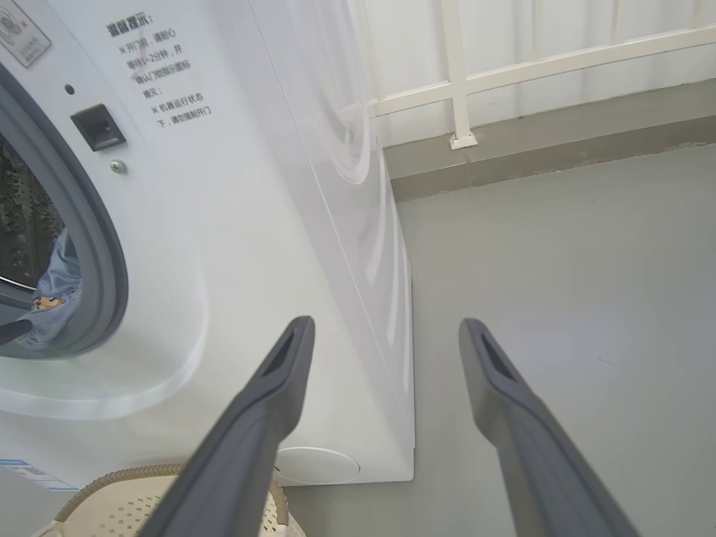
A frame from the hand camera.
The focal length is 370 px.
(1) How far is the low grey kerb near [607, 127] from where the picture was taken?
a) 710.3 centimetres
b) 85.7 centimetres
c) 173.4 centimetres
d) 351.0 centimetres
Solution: b)
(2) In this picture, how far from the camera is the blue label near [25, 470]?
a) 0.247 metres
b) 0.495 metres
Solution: b)
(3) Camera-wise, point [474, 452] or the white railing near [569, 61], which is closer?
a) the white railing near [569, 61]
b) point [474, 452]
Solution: b)
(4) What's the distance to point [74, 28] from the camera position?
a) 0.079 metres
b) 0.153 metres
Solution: b)
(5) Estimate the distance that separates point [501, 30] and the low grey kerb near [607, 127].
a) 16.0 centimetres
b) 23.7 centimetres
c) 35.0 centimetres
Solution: c)
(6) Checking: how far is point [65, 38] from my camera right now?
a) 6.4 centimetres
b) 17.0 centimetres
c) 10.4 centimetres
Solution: b)
